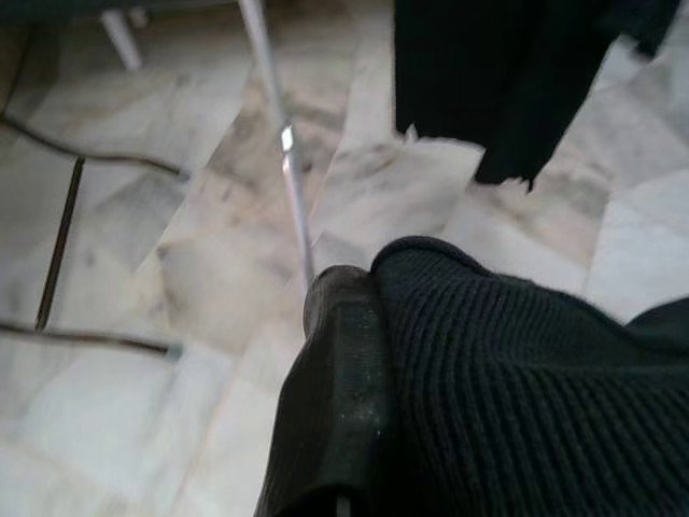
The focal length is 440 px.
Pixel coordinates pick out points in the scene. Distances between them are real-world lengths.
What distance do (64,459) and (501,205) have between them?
101.0cm

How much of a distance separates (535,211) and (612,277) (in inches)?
8.34

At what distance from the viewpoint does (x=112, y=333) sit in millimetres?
853

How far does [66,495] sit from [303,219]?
0.616 meters

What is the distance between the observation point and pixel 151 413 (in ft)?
2.581

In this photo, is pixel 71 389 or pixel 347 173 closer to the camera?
pixel 71 389

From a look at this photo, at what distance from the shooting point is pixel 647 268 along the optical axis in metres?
0.916

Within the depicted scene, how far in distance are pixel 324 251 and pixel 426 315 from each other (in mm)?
884

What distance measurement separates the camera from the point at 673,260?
3.044ft

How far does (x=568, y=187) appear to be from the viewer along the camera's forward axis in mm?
1032

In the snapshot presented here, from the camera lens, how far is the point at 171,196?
1.030m

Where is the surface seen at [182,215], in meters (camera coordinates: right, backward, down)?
(-0.383, -0.999, -0.099)

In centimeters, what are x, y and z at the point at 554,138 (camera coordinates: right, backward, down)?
(32.1, -67.1, -18.7)

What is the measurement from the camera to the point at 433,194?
1.025 metres

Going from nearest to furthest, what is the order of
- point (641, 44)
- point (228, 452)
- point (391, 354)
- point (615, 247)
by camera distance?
1. point (391, 354)
2. point (641, 44)
3. point (228, 452)
4. point (615, 247)

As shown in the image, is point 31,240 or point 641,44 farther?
point 31,240

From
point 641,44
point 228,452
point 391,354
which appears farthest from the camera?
point 228,452

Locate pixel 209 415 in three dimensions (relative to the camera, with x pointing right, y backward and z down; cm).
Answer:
(-25.1, -78.2, 28.2)

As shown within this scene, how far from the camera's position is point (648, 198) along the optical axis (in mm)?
1013

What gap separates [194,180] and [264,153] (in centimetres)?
18.5

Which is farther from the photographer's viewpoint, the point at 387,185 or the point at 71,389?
the point at 387,185

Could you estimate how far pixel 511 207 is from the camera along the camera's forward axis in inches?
39.46

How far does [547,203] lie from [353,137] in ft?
1.647
